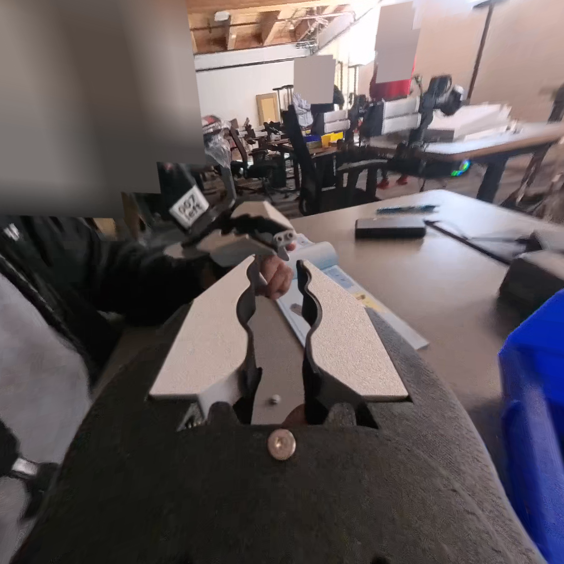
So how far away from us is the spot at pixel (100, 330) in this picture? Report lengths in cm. 31.9 centimeters.
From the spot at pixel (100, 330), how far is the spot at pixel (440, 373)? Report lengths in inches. 16.2 inches.
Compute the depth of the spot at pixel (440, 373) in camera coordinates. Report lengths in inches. 9.2 inches.
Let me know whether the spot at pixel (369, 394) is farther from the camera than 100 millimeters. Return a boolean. False
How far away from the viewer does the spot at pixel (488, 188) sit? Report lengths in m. 1.188 meters.
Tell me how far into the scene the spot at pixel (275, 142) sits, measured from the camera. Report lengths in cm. 369.2 centimeters.
